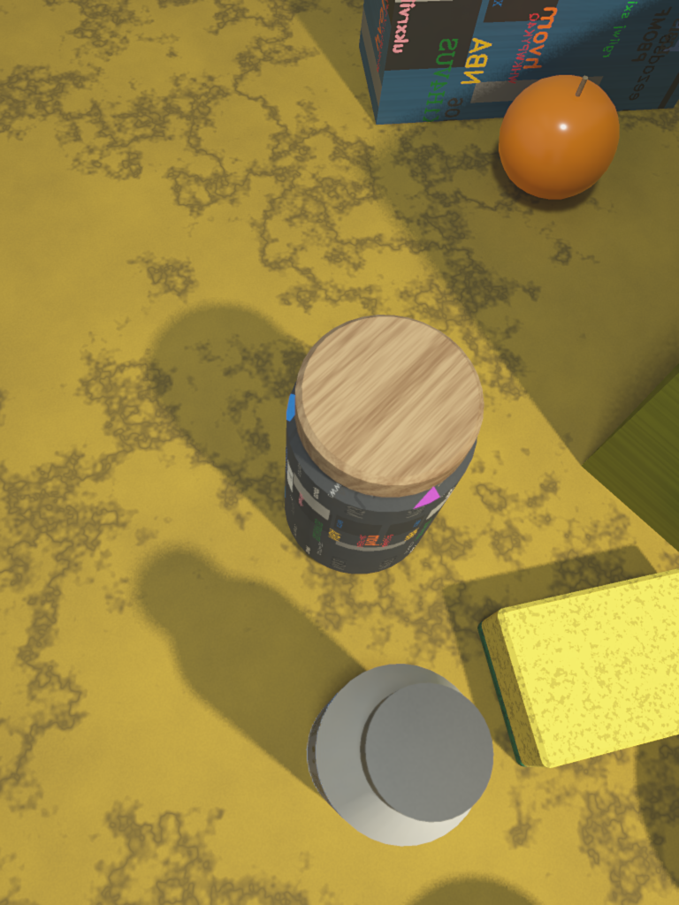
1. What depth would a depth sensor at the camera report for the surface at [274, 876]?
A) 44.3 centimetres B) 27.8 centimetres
B
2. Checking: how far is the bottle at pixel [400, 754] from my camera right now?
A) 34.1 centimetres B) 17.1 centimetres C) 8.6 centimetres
B
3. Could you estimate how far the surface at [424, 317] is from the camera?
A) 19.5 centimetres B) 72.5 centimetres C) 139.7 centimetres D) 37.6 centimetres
D
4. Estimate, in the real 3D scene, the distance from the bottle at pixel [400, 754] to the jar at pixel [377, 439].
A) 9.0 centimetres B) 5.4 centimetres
A
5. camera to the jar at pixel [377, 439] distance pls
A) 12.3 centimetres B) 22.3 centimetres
B
